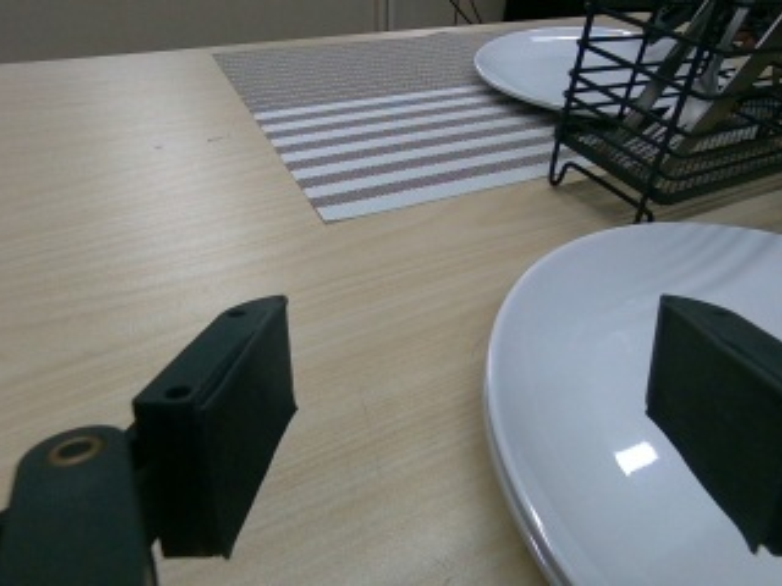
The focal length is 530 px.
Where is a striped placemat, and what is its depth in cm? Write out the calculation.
Pixel: (397, 135)
Endpoints: (269, 137), (547, 112)
Size in pixels = sqrt((547 - 269)^2 + (137 - 112)^2) = 279 px
True size ≈ 19.8 cm
Depth = focal length * true size / size in pixels = 530 * 19.8 / 279 = 37.6 cm
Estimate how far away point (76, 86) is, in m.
0.381
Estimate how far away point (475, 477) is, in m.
0.159
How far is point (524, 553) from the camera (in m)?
0.142
